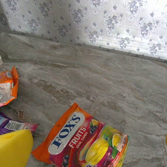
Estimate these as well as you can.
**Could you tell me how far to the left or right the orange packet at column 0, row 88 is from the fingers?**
0.221 meters to the left

